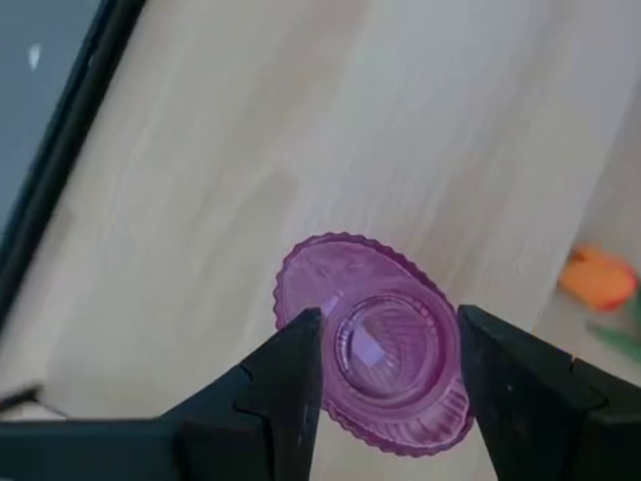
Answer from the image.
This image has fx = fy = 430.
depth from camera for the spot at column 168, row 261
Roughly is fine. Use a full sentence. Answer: The spot at column 168, row 261 appears at a camera distance of 8 inches.
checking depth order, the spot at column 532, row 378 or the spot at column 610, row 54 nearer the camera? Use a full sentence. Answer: The nearer to the camera, of the spot at column 532, row 378 and the spot at column 610, row 54, is the spot at column 532, row 378.
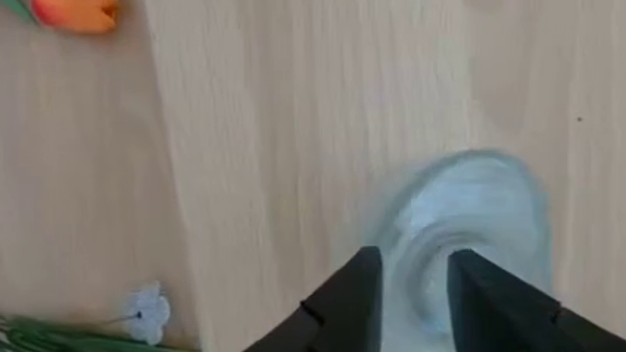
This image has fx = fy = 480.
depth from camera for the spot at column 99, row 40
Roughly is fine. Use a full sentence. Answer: The spot at column 99, row 40 appears at a camera distance of 13 inches.
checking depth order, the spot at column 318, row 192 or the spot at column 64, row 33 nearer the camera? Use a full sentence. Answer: The nearer to the camera, of the spot at column 318, row 192 and the spot at column 64, row 33, is the spot at column 318, row 192.
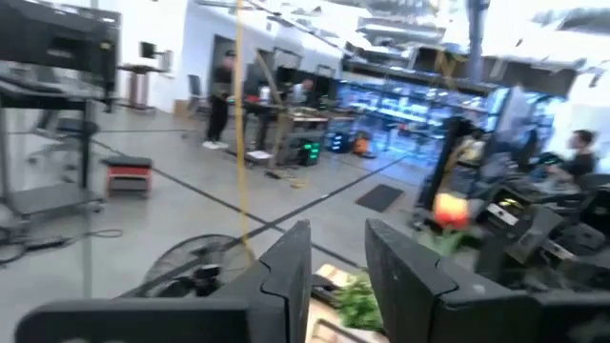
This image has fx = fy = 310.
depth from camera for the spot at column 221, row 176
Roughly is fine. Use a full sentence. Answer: The spot at column 221, row 176 appears at a camera distance of 156 inches.
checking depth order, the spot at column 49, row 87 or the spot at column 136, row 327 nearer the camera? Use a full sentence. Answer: The nearer to the camera, of the spot at column 49, row 87 and the spot at column 136, row 327, is the spot at column 136, row 327.
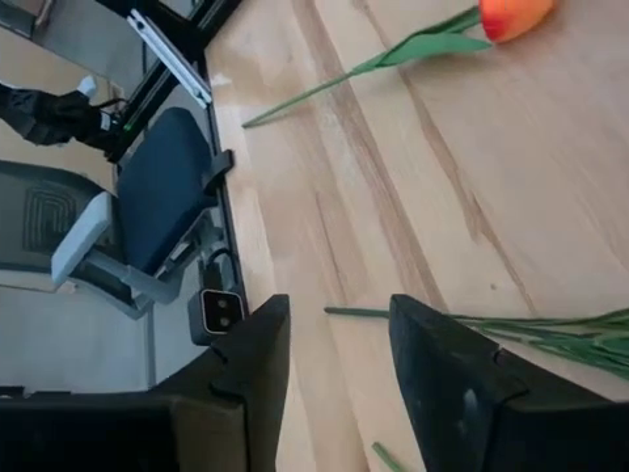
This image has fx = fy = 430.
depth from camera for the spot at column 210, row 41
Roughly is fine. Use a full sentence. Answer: The spot at column 210, row 41 appears at a camera distance of 24 inches.
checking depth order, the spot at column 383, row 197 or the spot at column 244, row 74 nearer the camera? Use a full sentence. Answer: The nearer to the camera, of the spot at column 383, row 197 and the spot at column 244, row 74, is the spot at column 383, row 197.
